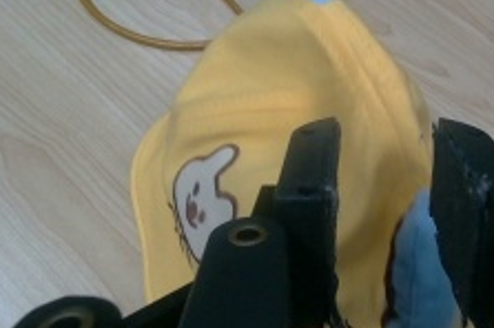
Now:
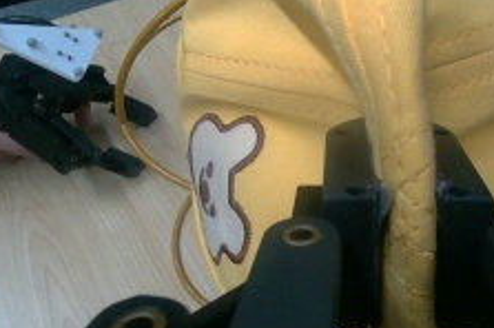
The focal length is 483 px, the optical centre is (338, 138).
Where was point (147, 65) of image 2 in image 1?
out of view
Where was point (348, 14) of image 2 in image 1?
moved
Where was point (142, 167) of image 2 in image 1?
out of view
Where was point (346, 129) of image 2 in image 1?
moved
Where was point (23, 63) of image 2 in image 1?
out of view
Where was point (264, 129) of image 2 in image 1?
moved
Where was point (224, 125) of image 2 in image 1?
moved
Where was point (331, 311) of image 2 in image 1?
on the gripper
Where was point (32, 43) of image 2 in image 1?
out of view
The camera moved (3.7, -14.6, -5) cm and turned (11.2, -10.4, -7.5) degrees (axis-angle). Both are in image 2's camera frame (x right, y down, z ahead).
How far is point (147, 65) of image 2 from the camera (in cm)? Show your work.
Match in image 1: out of view, so can't triangulate
Depth by eye: about 54.1 cm
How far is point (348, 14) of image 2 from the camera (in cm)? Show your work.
Match in image 1: it moved, so can't triangulate
Depth by eye: about 8.7 cm
